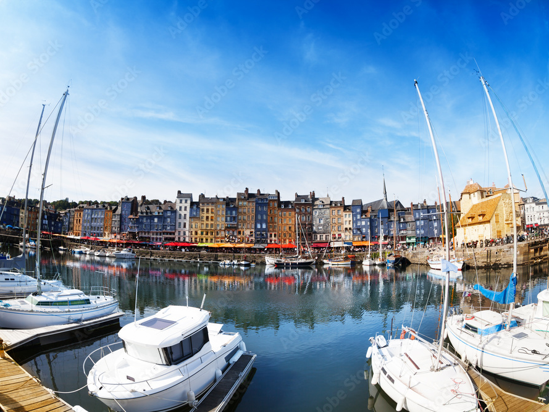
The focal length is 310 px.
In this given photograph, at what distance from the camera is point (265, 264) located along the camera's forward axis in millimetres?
74755

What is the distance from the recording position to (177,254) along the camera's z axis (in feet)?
260

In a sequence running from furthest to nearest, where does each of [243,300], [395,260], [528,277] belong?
[395,260] → [528,277] → [243,300]

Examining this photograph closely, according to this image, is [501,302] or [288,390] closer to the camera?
[288,390]

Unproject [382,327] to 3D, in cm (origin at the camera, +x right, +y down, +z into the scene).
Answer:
(817, 922, 2352)

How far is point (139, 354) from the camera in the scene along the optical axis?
39.1 ft

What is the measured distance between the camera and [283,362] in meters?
17.1

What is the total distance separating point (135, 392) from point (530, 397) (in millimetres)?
15852

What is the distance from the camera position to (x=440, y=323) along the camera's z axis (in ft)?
75.9

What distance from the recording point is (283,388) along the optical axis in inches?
563

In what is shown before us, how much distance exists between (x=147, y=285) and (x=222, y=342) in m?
29.9

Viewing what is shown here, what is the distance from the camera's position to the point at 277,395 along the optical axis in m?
13.7

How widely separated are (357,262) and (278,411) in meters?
67.5

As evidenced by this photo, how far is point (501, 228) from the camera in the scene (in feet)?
204

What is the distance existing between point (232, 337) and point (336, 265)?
189 feet

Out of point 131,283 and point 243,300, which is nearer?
point 243,300

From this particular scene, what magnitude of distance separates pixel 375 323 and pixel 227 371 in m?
14.8

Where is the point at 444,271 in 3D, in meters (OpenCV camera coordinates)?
(6.65, 2.58, 12.18)

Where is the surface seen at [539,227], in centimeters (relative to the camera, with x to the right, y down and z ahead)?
(6088, 495, 7223)

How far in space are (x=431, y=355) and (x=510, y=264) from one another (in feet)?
172

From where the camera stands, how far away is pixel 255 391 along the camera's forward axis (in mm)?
13977

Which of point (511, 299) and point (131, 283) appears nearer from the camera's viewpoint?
point (511, 299)

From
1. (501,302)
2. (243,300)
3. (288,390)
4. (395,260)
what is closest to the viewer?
(288,390)
